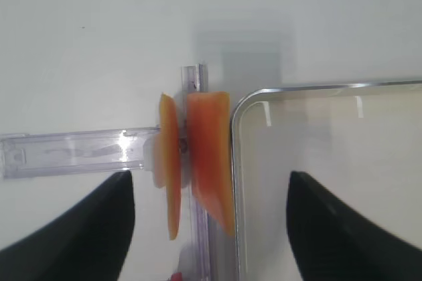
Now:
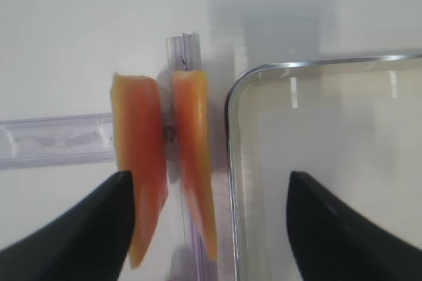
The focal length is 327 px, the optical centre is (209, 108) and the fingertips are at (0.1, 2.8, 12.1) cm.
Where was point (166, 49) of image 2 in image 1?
[180, 76]
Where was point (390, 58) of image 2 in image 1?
[355, 86]
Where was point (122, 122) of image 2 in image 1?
[166, 133]
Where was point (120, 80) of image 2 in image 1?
[168, 98]
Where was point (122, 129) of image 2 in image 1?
[167, 139]
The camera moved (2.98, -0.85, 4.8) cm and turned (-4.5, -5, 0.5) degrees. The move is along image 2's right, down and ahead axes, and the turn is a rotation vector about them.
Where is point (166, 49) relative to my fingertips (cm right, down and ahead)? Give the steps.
Match in image 1: (180, 76)
Lens distortion: small
With the camera's turn undone = (180, 76) rotated by (4.5, 5, -0.5) degrees = (208, 50)
Disparity in x = 208 - 166 = 42 px
Pixels from centre = 208 - 209 = -1 px
Depth = (focal length * move right - pixels from centre * move ahead) / disparity = (327 * 2.98 - (-1) * 4.8) / 42 = (974.46 - (-4.8)) / 42 = 979.26 / 42 = 23.3 cm
Right of the camera = (x - centre x) * depth / focal length = (166 - 209) * 23.3 / 327 = -3.1 cm
Down from the camera = (y - centre y) * depth / focal length = (49 - 108) * 23.3 / 327 = -4.2 cm
From the fingertips = (right, down, depth) - fingertips = (-3.1, -4.2, 23.3) - (0.1, 2.8, 12.1) = (-3.2, -7.0, 11.2) cm
If I closed now, would that point be between the fingertips? no
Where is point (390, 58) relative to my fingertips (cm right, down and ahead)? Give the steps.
Match in image 1: (355, 86)
Lens distortion: small
With the camera's turn undone = (355, 86) rotated by (4.5, 5, -0.5) degrees = (392, 57)
Disparity in x = 392 - 390 = 2 px, too small to triangulate
Depth: about 21.0 cm
Right of the camera = (x - centre x) * depth / focal length = (390 - 209) * 21.0 / 327 = 11.6 cm
Down from the camera = (y - centre y) * depth / focal length = (58 - 108) * 21.0 / 327 = -3.2 cm
From the fingertips = (right, down, depth) - fingertips = (11.6, -3.2, 21.0) - (0.1, 2.8, 12.1) = (11.5, -6.0, 8.9) cm
If I closed now, would that point be between the fingertips? no
